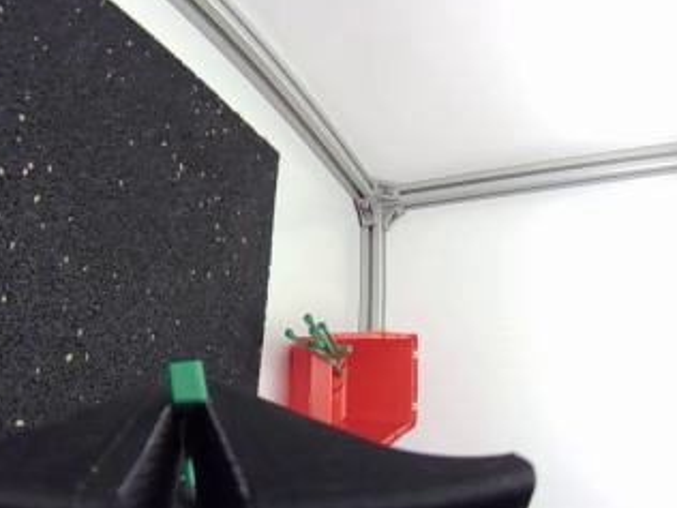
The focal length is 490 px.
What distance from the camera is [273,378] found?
564mm

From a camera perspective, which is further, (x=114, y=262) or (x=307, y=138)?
(x=307, y=138)

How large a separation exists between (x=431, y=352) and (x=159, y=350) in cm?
57.9

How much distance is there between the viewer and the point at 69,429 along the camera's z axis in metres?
0.055

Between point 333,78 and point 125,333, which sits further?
point 333,78

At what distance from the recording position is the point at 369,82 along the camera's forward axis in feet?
2.221

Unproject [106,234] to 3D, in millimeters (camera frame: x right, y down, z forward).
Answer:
(-170, -15, 328)

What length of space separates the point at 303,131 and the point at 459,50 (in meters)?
0.266

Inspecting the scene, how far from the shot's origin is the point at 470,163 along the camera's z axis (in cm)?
87.6

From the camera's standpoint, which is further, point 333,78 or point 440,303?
point 440,303

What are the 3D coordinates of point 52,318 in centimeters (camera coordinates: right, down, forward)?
(-18.3, 4.3, 27.4)

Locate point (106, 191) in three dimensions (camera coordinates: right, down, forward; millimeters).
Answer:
(-173, -48, 333)

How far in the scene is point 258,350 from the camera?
1.691 feet

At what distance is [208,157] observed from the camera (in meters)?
0.467

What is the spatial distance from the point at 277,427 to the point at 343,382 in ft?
2.318

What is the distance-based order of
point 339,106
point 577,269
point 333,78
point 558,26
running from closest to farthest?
point 558,26
point 333,78
point 339,106
point 577,269

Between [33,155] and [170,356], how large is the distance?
0.659 feet

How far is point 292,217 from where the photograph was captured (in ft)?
2.165

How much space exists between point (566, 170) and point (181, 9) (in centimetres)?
69.9

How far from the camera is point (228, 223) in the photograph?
48.6cm

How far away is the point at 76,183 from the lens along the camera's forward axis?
0.998ft

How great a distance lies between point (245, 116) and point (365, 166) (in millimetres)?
354

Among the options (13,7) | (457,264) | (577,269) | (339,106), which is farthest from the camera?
(457,264)
